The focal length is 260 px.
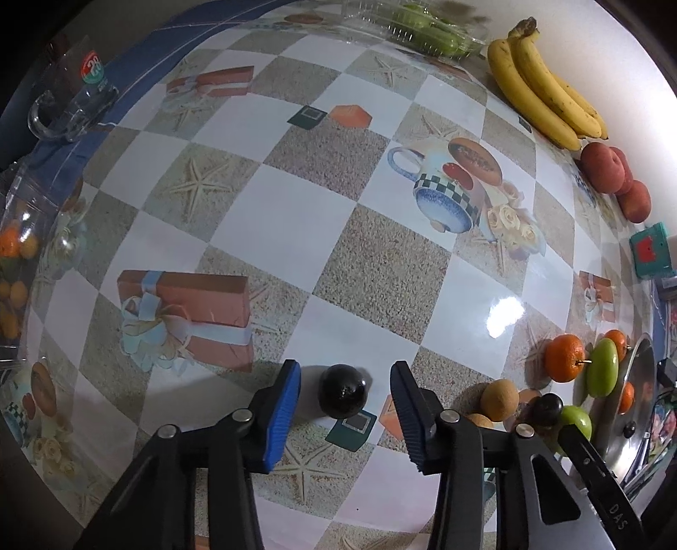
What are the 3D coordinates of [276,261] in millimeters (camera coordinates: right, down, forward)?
(-35, -20, 135)

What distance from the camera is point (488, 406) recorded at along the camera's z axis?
124 mm

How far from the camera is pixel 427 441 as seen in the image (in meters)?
0.07

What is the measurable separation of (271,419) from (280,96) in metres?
0.21

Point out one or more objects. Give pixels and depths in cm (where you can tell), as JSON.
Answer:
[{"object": "glass mug", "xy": [71, 109]}, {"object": "small dark round fruit", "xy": [342, 391], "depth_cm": 10.7}]

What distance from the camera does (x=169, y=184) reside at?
0.13 metres

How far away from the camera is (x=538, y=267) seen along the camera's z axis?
0.16m

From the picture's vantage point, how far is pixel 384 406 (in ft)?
0.43

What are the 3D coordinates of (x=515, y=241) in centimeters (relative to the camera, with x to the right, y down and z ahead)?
(12.8, -4.2, 15.9)

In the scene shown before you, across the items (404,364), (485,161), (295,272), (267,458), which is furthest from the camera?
(485,161)

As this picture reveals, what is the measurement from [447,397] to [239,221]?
15.7cm

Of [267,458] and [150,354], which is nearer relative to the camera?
[267,458]

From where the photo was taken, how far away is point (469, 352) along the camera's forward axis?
0.14 m

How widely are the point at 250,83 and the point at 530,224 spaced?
25.8cm

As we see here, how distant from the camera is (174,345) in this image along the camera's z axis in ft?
0.39

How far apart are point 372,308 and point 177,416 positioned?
127mm

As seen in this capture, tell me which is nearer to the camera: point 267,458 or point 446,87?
point 267,458

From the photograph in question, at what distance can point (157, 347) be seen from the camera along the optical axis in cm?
11.8
